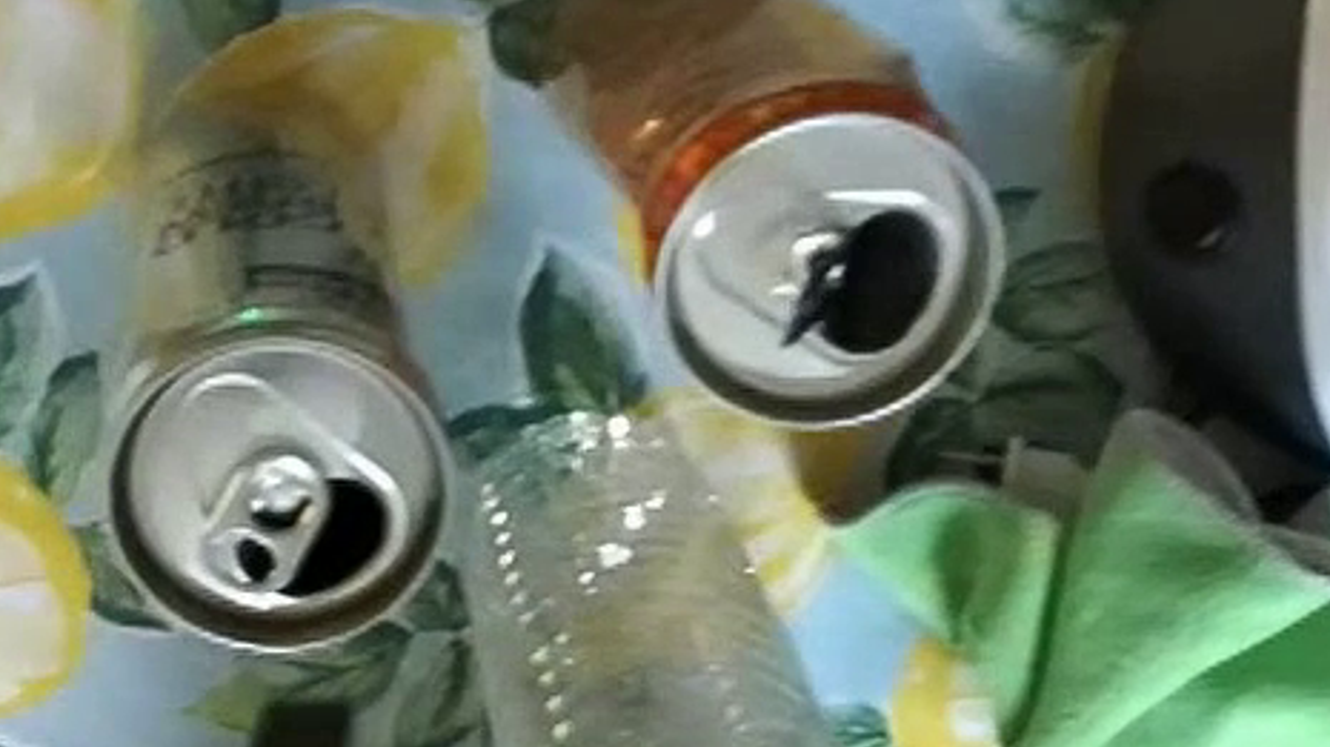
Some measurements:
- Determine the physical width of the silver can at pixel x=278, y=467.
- Somewhere near 4.6 centimetres.
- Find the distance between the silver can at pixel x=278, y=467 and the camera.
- It's about 32.4 centimetres away.
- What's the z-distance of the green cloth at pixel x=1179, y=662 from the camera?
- Close to 48.8 centimetres.
